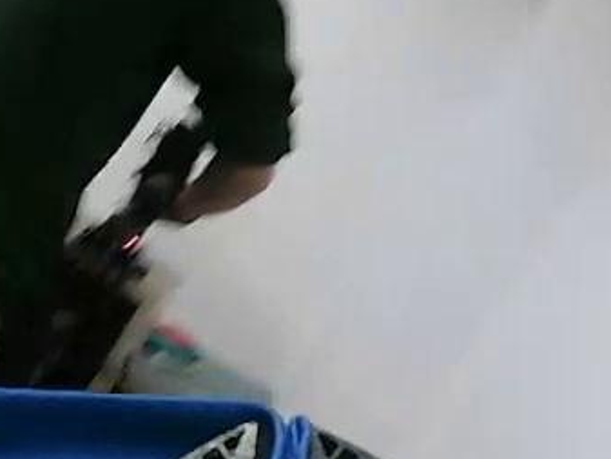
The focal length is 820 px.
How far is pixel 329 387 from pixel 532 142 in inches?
25.75

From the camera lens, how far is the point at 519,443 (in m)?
1.18

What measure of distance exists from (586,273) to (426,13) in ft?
2.50

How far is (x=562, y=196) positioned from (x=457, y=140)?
15.13 inches

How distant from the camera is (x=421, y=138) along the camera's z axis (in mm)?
1816

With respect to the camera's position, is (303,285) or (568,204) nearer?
(568,204)

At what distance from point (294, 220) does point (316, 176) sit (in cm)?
10.4

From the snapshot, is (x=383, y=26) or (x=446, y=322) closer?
(x=446, y=322)

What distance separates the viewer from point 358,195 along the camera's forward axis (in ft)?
5.89

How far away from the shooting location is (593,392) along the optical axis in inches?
43.88

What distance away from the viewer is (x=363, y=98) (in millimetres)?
1787

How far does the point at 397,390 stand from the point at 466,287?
9.46 inches

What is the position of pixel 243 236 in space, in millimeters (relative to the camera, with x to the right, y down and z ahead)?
(-130, 16, 1748)

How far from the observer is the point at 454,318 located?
1.55m

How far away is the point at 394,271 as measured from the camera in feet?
5.84

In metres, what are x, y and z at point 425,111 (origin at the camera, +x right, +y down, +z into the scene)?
(0.262, -0.257, 1.818)

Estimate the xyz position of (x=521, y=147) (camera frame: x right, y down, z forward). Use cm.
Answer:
(44.1, -16.6, 168.4)

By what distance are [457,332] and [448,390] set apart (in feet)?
0.44

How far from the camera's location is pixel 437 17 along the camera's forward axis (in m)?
1.83

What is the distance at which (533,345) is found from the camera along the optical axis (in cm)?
129.7
